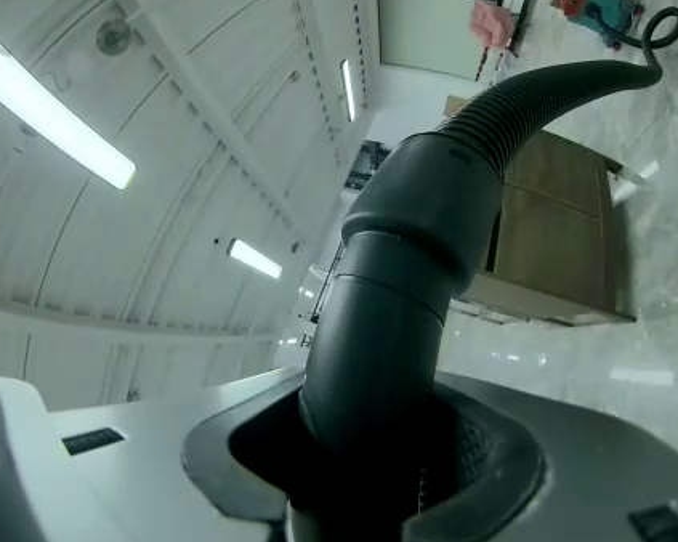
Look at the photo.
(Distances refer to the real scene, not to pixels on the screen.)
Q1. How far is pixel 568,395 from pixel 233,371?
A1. 12.9 feet.

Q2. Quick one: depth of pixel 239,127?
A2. 7.1 feet.

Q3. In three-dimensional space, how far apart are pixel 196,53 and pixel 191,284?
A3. 6.9 feet.

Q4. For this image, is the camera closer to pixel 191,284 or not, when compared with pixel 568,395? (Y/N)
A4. N.

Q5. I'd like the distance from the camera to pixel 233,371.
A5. 11.5 feet.

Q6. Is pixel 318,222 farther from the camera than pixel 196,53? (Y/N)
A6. Y.

